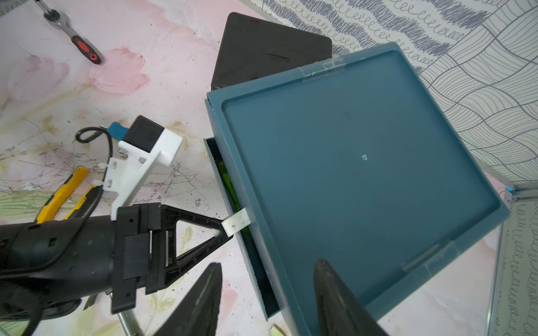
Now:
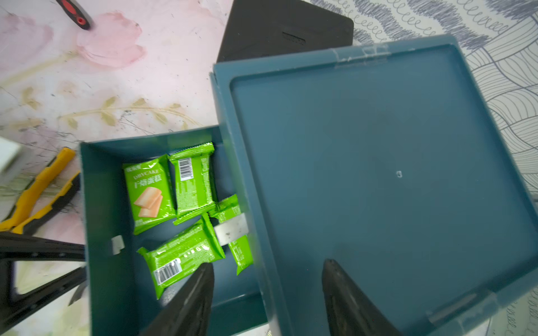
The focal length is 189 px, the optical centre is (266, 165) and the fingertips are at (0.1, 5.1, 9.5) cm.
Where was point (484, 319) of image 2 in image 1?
[447, 261]
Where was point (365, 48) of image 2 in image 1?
[325, 63]
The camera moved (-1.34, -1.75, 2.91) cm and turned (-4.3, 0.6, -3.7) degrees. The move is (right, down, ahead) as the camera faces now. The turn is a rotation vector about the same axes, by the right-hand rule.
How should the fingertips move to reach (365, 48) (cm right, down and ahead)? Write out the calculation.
In image 1: (325, 63)
Lens distortion: small
Without the rotation = (325, 63) rotated by (4.3, -0.6, 3.7) degrees = (333, 48)
Shift in x = 333 - 365 = -32 px
Pixels from centre = 333 - 266 = 67 px
Depth = (focal length * move right - pixels from centre * move ahead) / shift = (189 * (-1.34) - 67 * 2.91) / (-32) = (-253.26 - 194.97) / (-32) = -448.23 / (-32) = 14.0 cm
Right of the camera ≈ 7.4 cm
Down from the camera ≈ -8.1 cm
From the fingertips = (right, down, depth) - fingertips = (7.4, -8.1, 14.0) - (0.1, 5.1, 9.5) = (7.3, -13.2, 4.5) cm
Is that point where the fingertips would close? no
